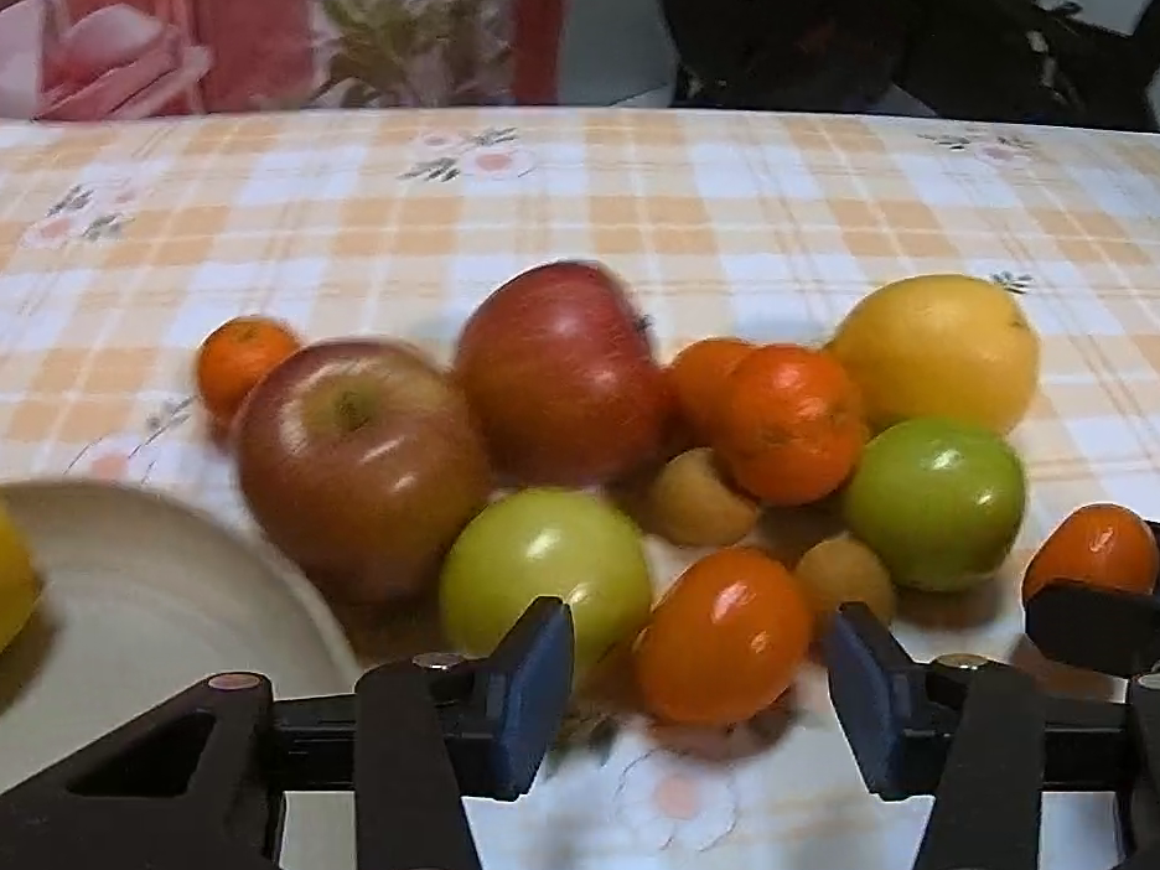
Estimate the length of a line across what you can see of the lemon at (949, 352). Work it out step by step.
Real size ≈ 6.1 cm
Opposite edges: (829, 345), (1037, 358)
Size in pixels = √((1037 - 829)² + (358 - 345)²) = 208 px
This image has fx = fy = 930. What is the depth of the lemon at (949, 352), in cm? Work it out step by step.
Distance from the camera = focal length × real size / size in pixels = 930 × 6.1 / 208 = 27.3 cm
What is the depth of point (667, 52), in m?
1.67
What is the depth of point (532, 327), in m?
0.23
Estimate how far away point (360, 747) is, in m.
0.08
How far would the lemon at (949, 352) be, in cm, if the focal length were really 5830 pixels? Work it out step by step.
Distance from the camera = focal length × real size / size in pixels = 5830 × 6.1 / 208 = 171.0 cm
